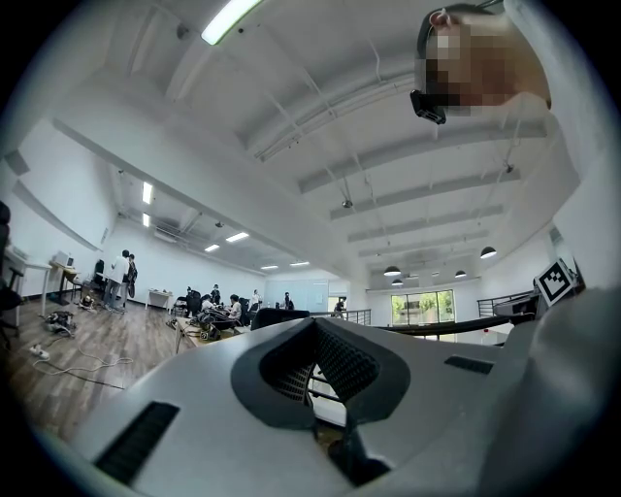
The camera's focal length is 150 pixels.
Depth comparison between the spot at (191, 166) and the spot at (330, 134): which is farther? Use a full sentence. Of the spot at (191, 166) and the spot at (330, 134), the one sitting further away is the spot at (330, 134).
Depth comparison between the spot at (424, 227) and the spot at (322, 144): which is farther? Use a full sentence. Of the spot at (424, 227) and the spot at (322, 144), the one sitting further away is the spot at (424, 227).
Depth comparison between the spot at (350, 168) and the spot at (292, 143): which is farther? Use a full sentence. Of the spot at (350, 168) and the spot at (292, 143), the one sitting further away is the spot at (350, 168).
